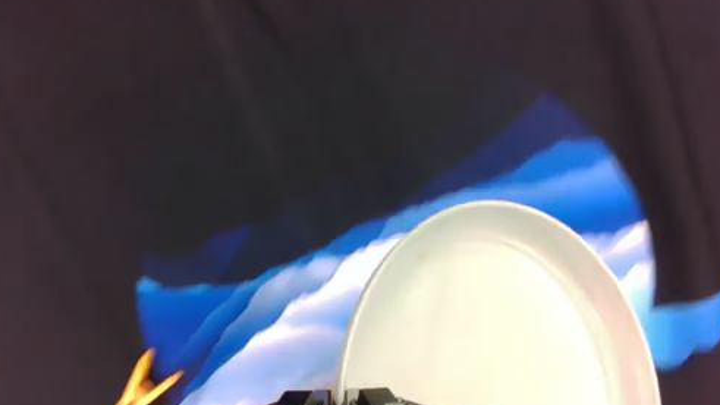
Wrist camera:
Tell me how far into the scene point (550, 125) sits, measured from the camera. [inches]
17.9 in
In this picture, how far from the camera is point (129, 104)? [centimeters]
45.3 cm
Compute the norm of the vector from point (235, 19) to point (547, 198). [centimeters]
24.4 cm
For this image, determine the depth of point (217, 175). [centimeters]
45.9 cm
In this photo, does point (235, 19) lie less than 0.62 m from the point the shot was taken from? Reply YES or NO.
YES
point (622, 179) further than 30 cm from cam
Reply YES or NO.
YES
